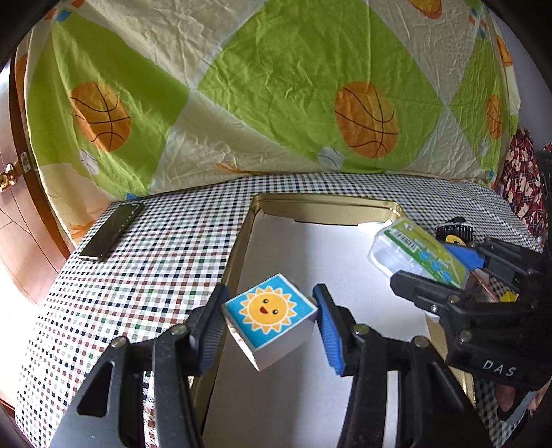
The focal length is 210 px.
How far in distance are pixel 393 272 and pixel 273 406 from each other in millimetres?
128

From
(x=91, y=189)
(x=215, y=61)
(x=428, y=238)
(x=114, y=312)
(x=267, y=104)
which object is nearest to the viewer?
(x=428, y=238)

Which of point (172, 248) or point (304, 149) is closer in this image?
point (172, 248)

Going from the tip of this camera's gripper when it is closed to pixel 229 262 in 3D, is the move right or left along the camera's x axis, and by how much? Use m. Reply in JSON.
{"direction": "left", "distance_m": 0.037}

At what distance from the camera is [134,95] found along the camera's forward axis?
25.0cm

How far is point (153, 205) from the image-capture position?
0.366 meters

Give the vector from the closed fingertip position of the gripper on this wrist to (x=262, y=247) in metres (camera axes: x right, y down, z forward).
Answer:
(-0.008, -0.021, 0.115)

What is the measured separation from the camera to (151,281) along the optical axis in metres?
0.223

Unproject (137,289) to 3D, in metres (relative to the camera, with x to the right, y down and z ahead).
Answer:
(-0.159, 0.065, 0.212)

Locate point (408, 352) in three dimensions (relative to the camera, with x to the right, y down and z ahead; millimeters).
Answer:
(55, 46, 61)

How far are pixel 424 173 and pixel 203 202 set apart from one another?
535 mm

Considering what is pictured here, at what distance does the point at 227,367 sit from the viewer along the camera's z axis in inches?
5.58

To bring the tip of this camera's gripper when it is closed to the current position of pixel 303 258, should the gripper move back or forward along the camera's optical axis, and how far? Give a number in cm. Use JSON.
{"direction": "forward", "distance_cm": 10.7}

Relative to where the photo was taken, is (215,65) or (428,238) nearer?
(428,238)

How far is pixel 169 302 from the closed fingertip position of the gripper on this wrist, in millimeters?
135

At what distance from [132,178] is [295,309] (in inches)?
15.84

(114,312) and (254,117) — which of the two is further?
(254,117)

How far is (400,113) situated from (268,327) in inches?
17.97

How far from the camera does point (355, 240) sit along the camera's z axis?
0.848 feet

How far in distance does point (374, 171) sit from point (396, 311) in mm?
352

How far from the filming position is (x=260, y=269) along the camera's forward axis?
22.2 centimetres

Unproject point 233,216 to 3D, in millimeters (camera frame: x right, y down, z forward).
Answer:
(-56, -29, 322)

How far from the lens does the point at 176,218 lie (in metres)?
0.325

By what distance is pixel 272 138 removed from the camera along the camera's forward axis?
0.360 m

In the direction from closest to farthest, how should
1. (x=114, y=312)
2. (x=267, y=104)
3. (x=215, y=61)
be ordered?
(x=114, y=312), (x=215, y=61), (x=267, y=104)

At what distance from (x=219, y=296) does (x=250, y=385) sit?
8.8 centimetres

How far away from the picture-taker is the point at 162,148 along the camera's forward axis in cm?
33.2
